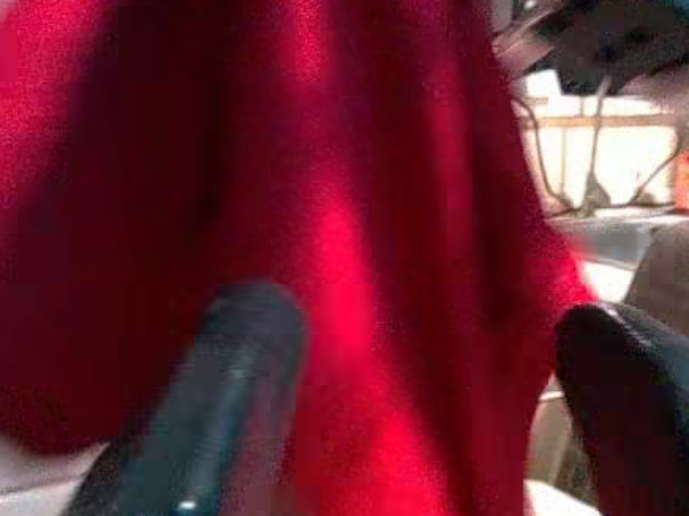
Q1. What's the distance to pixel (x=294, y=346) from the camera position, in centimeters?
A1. 8.7

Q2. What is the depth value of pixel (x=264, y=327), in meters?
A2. 0.083

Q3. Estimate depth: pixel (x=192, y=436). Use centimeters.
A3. 6.3

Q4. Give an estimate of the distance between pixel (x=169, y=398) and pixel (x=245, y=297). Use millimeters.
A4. 26

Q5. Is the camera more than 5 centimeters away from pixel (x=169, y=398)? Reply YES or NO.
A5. YES.

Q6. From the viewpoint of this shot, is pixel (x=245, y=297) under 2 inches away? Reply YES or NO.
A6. NO.

